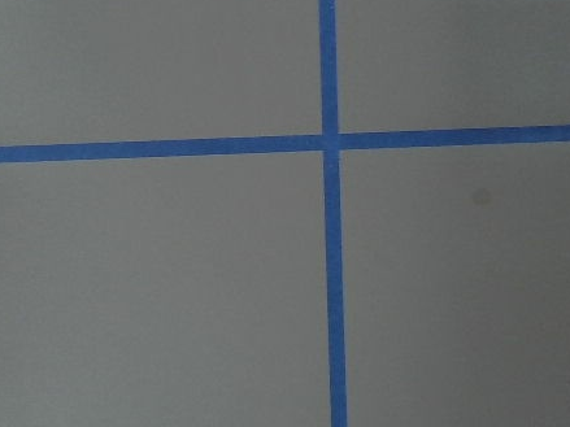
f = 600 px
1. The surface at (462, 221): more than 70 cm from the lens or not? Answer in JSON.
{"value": false}
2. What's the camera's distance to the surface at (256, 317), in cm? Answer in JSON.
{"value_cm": 37.1}
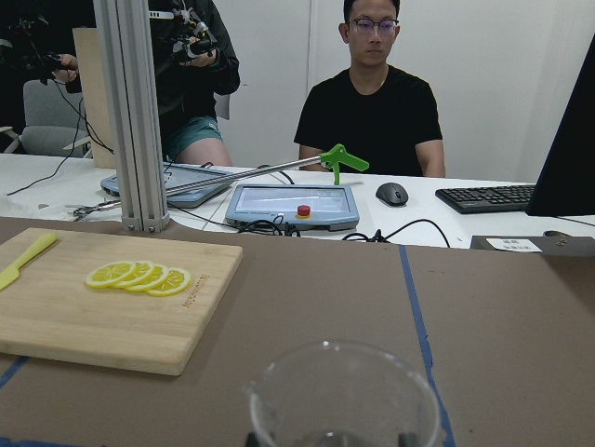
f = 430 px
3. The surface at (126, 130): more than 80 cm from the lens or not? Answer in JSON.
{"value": false}
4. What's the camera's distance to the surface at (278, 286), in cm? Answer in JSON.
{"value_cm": 55.0}
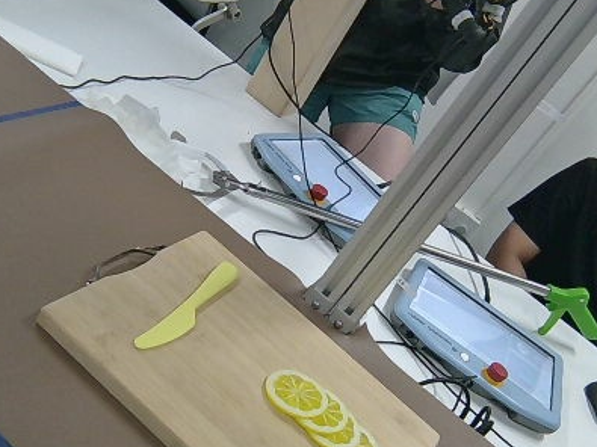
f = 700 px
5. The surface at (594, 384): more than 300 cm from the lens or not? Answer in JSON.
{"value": false}
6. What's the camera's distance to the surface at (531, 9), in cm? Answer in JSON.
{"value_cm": 60.8}
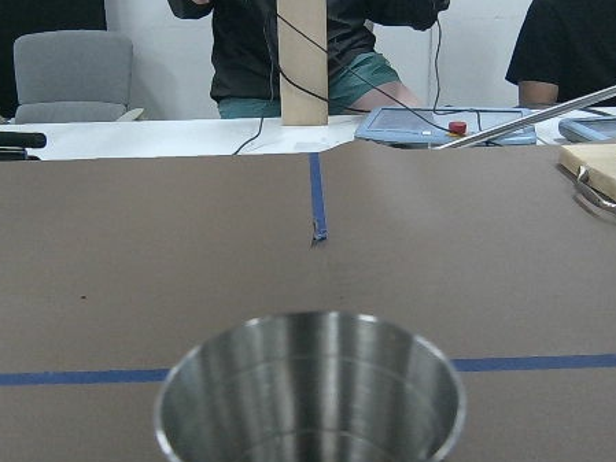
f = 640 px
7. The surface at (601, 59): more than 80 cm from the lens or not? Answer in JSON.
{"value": true}
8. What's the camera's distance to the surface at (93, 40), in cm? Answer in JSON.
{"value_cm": 217.1}
